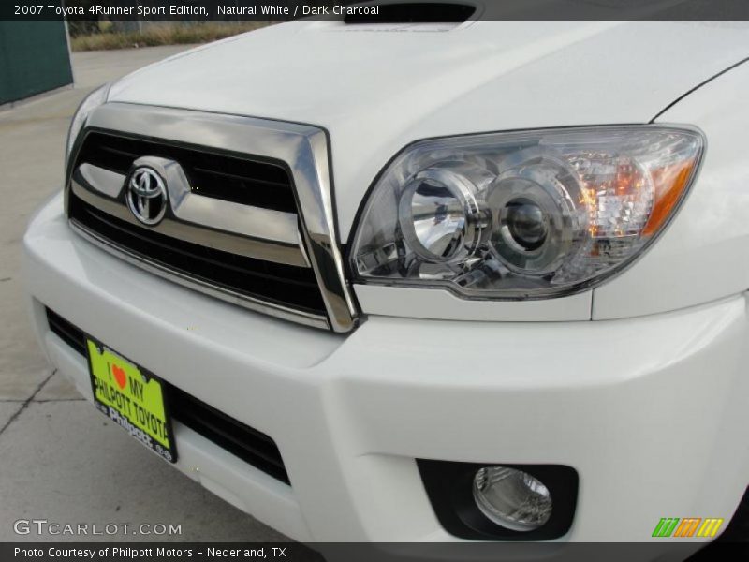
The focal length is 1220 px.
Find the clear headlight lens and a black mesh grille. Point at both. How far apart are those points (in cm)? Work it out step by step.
Clear headlight lens: pixel (522, 210), depth ≈ 163.2 cm
Black mesh grille: pixel (192, 254), depth ≈ 191.1 cm
Difference across the image ≈ 48.7 cm
Depth difference = 191.1 - 163.2 = 27.9 cm
Distance = √(difference across the image² + depth difference²) = √(48.7² + 27.9²) = 56.1 cm
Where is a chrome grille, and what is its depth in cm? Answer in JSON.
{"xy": [217, 207], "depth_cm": 183.6}
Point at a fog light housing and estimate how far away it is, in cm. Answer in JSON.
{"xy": [501, 498], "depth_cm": 171.1}
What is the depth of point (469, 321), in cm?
163.7
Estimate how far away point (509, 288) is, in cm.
163.0
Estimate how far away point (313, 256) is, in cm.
170.6
